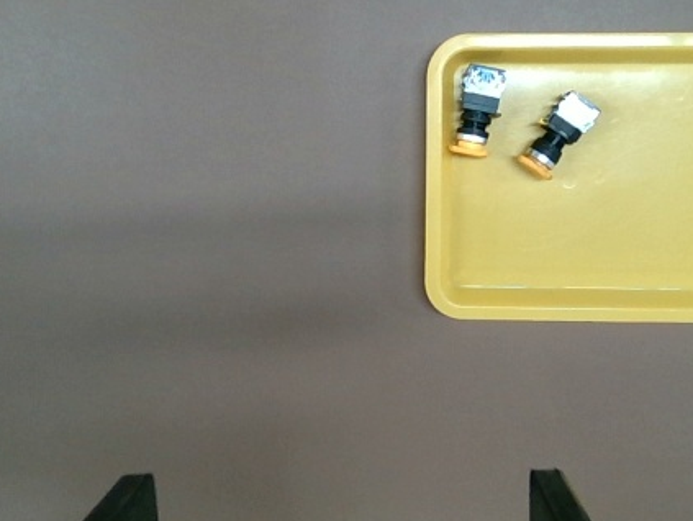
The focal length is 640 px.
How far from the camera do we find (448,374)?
2.141 ft

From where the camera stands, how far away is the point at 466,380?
2.138ft

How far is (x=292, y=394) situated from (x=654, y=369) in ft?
1.227

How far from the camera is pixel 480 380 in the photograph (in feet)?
2.131

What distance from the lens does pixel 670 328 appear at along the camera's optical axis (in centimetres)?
61.3

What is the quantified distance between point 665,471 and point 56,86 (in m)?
0.734

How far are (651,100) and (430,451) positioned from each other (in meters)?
0.416

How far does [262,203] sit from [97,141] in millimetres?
175

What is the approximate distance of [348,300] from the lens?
0.647m

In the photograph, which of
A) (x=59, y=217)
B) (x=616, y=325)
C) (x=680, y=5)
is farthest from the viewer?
(x=59, y=217)

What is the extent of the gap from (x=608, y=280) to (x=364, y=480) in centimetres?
33.4

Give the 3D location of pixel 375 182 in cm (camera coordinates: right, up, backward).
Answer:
(2.9, 7.6, -61.7)

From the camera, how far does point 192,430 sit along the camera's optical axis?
0.701m

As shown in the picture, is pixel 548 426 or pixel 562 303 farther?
pixel 548 426

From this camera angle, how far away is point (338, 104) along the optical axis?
604 millimetres

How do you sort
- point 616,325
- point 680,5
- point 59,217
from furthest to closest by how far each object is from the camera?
point 59,217, point 616,325, point 680,5

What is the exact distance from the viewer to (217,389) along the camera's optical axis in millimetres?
687

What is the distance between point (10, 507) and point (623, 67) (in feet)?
2.658

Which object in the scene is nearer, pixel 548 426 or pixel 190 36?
pixel 190 36

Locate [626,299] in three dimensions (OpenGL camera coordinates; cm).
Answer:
(27.4, -3.8, -60.3)

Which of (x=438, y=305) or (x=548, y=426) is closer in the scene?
(x=438, y=305)

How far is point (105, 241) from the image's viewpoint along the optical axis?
663 millimetres

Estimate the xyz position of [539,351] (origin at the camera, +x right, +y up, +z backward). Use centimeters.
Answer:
(19.7, -9.2, -63.5)
